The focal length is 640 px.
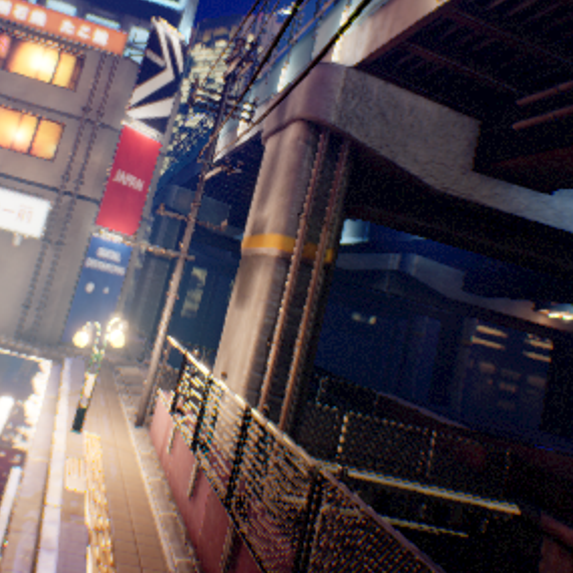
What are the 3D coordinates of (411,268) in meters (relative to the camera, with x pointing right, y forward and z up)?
(8.02, 44.49, 1.62)

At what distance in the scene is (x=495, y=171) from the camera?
15.7 meters

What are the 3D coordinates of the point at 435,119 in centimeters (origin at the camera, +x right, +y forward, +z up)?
(349, 1536, 406)

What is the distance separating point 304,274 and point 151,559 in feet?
25.1

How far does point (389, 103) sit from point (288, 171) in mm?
2849

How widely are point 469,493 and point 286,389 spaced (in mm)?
7120

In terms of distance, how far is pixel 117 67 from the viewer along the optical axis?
24450 mm

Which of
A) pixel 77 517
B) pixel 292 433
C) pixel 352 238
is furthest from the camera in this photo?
pixel 352 238

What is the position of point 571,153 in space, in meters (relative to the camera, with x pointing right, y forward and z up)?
(5.58, 13.25, 2.75)

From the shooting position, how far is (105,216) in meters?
25.3

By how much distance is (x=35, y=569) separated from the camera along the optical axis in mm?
7850

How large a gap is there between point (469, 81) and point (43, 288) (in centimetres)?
1716

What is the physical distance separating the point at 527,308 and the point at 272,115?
1365 inches

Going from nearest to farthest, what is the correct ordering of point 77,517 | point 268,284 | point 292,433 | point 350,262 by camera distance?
point 77,517 → point 268,284 → point 292,433 → point 350,262

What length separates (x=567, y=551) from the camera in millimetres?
18017

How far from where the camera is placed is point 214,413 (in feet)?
31.7

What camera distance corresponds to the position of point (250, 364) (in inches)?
587

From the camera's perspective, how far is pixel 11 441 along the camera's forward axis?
41.0 feet

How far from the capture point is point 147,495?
11253mm

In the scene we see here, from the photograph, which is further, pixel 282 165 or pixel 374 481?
pixel 374 481

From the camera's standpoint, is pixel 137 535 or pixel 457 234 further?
pixel 457 234

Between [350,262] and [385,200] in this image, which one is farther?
[350,262]

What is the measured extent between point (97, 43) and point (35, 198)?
675 cm
